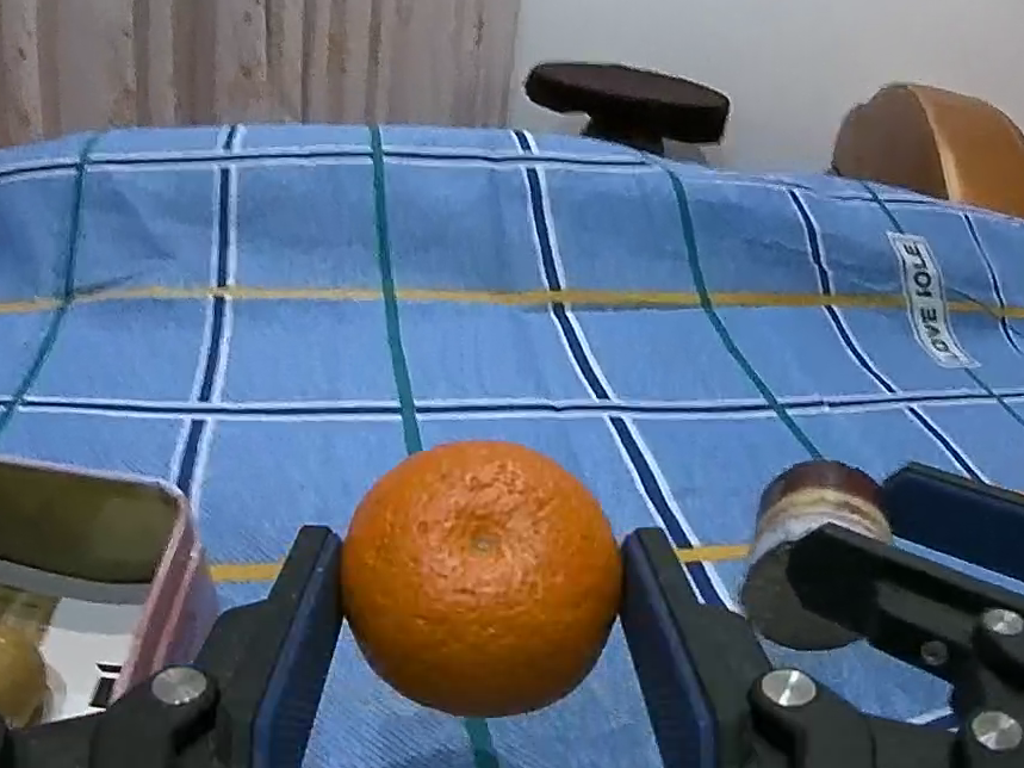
How far is the smaller orange fruit at pixel (478, 555) from where the picture was taken? Use m. -> 0.105 metres.
teleop here, will the smaller orange fruit at pixel (478, 555) fit between the pads at 0.07 metres open? Write 1 for yes and 0 for no. -> 1
how far away is the smaller orange fruit at pixel (478, 555) from the cloth at pixel (253, 317)
Use m. -> 0.230 metres.
distance camera the cloth at pixel (253, 317)
Use m. -> 0.308 metres.
